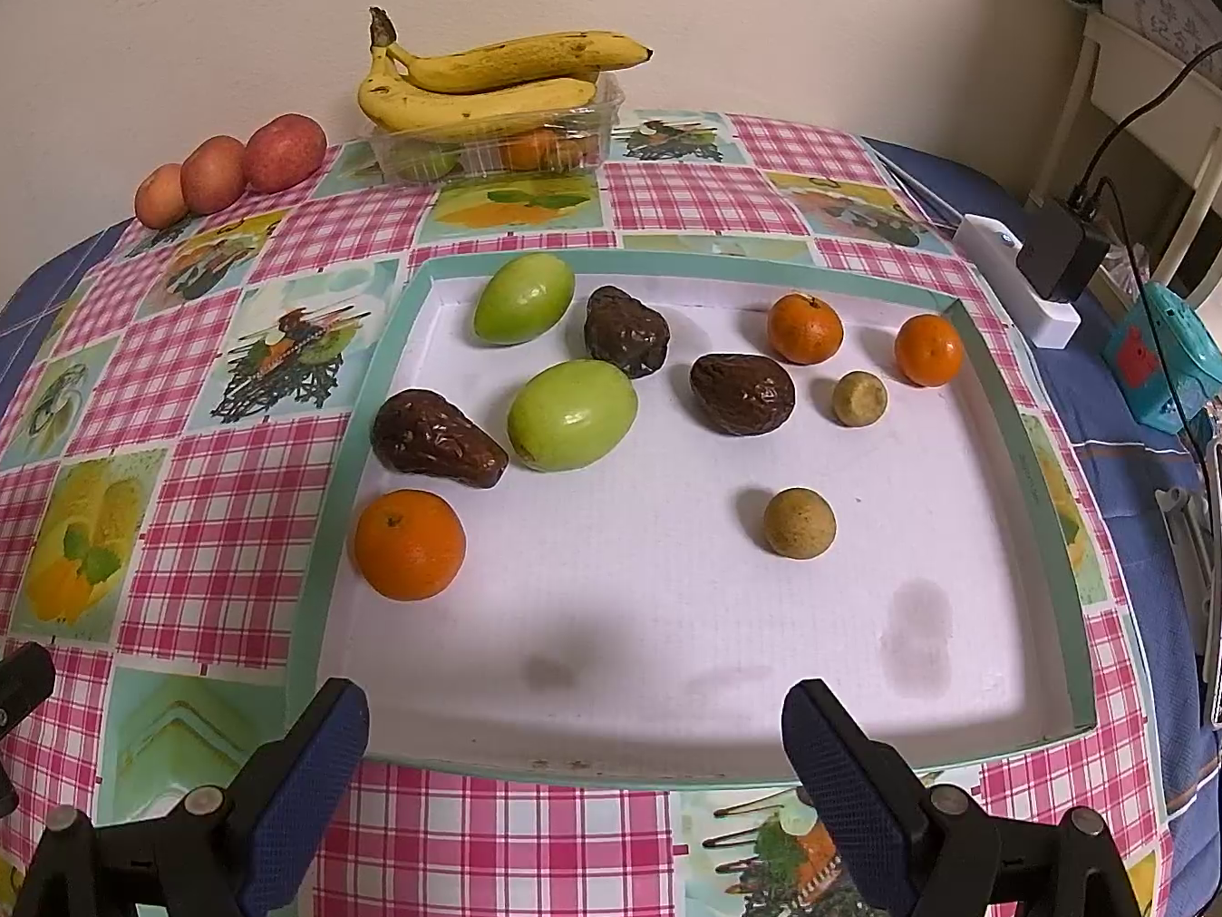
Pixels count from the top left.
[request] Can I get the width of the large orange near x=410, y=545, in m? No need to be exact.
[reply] About 0.04 metres
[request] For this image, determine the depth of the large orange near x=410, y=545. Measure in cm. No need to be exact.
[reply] About 18 centimetres
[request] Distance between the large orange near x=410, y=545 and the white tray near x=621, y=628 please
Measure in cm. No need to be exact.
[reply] About 8 centimetres
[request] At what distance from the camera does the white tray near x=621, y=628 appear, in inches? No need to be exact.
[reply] About 7 inches
